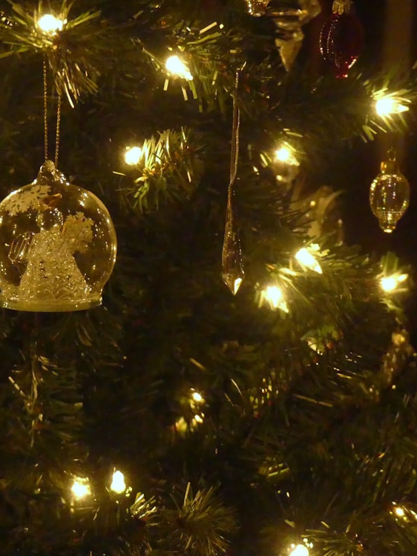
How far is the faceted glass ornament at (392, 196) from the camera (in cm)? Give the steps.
Edges: (389, 150), (389, 233)
Actual span: about 5.5 cm
Span in the image = 233 - 150 = 83 px
Focal length: about 1700 px
Distance = focal length * actual span / span in the image = 1700 * 5.5 / 83 = 112.7 cm
